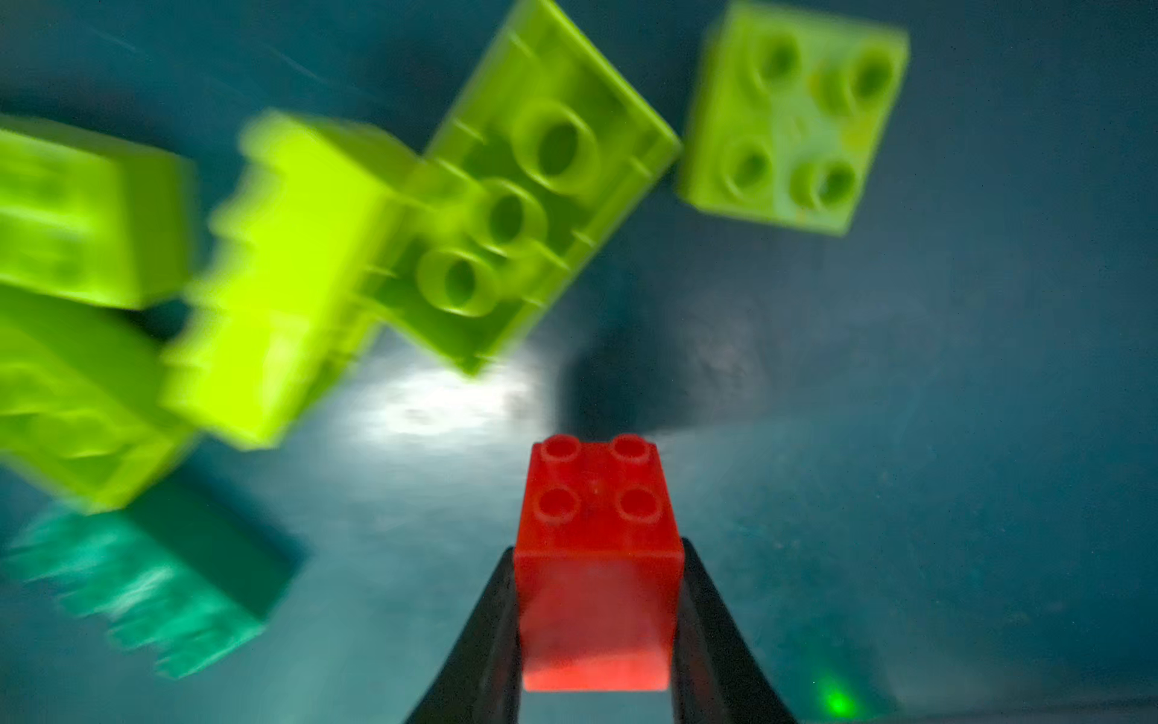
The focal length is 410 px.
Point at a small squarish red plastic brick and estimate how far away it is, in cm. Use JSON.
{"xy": [597, 546], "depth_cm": 7.4}
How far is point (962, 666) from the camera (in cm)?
15.7
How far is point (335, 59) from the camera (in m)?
0.091
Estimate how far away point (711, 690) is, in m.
0.060
